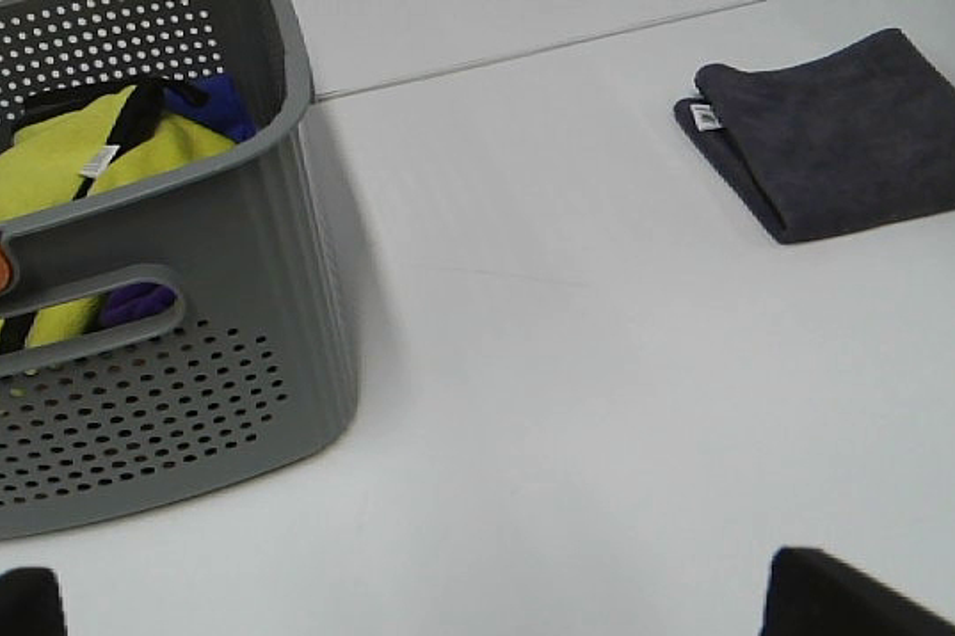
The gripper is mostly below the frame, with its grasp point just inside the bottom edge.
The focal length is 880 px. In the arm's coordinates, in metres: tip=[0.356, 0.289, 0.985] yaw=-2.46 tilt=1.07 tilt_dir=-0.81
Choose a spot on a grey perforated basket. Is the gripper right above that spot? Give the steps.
Grey perforated basket: at (146, 409)
Where the gripper would land: below the picture
Error right in the picture ≈ -0.131 m
Error up in the picture ≈ 0.182 m
Picture right, in the arm's axes = (cos(yaw), sin(yaw)) = (cos(-2.46), sin(-2.46)) = (-0.777, -0.630)
Picture up, in the arm's axes = (-sin(yaw), cos(yaw)) = (0.630, -0.777)
Move = error right × picture right + error up × picture up = -0.131 × (-0.777, -0.630) + 0.182 × (0.630, -0.777) = (0.216, -0.059) m
Goal = tip + move = (0.356, 0.289) + (0.216, -0.059) = (0.572, 0.230) m
Distance to move = √(0.216² + (-0.059)²) = 0.224 m
Lined up (within 0.02 m)? 0.224 ≥ 0.02, so no
